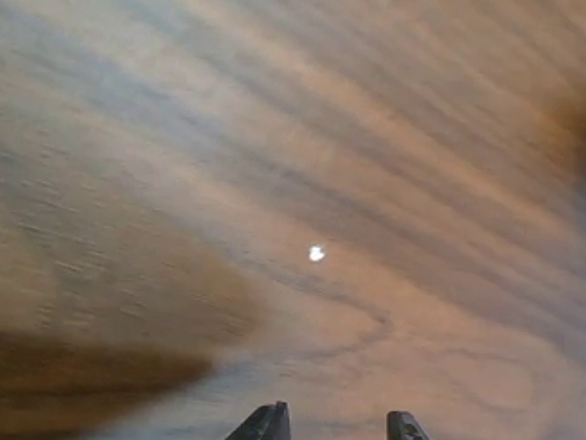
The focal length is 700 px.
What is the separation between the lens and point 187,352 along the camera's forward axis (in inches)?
6.07

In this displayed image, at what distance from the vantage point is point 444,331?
0.200 meters

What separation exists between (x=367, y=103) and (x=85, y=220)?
69 mm

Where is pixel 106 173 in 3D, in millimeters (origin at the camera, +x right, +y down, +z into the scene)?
(-34, -8, 137)

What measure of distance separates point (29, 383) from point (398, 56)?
10.7 cm

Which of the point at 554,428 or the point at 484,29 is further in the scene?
the point at 554,428

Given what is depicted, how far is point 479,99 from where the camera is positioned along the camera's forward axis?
18.6 centimetres

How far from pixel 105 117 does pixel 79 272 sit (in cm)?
2.9

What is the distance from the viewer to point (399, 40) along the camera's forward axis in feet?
0.549

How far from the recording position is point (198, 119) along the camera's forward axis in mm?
144

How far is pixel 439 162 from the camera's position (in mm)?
183

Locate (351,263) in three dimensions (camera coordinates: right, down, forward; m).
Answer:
(0.015, 0.011, 0.175)

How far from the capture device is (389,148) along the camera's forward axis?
17.3cm

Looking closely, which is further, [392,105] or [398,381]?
[398,381]

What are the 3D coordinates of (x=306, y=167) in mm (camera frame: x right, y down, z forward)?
(3, -11, 161)

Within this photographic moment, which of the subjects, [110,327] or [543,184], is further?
[543,184]

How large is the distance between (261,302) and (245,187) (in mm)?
27

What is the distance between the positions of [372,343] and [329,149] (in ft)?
0.181

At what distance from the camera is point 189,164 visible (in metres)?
0.145

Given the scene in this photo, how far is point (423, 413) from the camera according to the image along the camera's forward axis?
8.00 inches

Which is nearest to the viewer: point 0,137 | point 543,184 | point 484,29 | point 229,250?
point 0,137

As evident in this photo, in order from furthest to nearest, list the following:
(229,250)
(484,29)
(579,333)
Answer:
(579,333) → (484,29) → (229,250)
